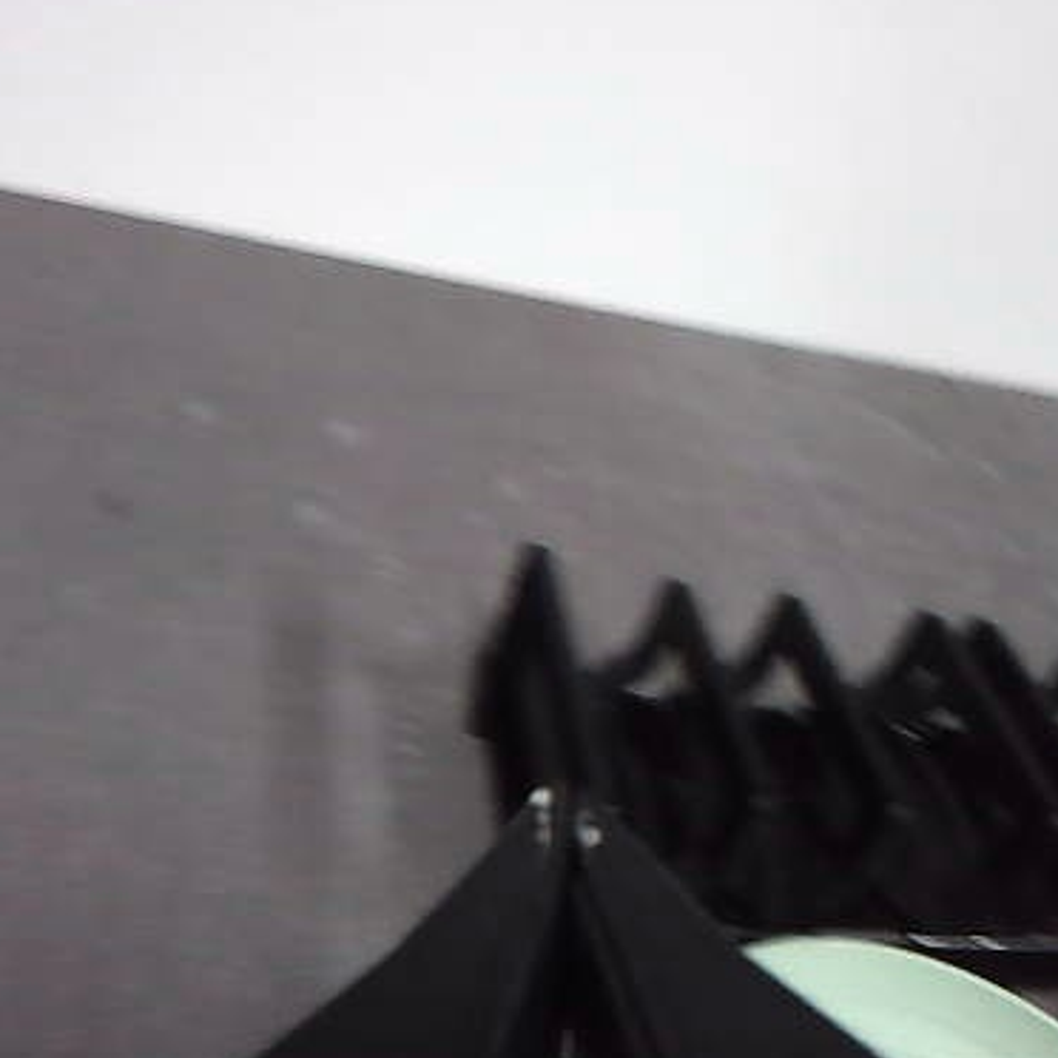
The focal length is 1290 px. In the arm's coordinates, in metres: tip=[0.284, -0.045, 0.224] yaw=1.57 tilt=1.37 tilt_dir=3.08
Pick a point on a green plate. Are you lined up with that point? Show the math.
Green plate: pixel (928, 1011)
Spot straight below the gripper: below the image
Gap right in the image ≈ 0.175 m
Gap up in the image ≈ 0.167 m
Image right, in the arm's axes = (cos(yaw), sin(yaw)) = (cos(1.57), sin(1.57)) = (0.001, 1.000)
Image up, in the arm's axes = (-sin(yaw), cos(yaw)) = (-1.000, 0.001)
Move = gap right × image right + gap up × image up = 0.175 × (0.001, 1.000) + 0.167 × (-1.000, 0.001) = (-0.167, 0.175) m
Goal = tip + move = (0.284, -0.045) + (-0.167, 0.175) = (0.117, 0.130) m
Length of the move = √((-0.167)² + 0.175²) = 0.242 m
Lined up (within 0.02 m)? 0.242 ≥ 0.02, so no
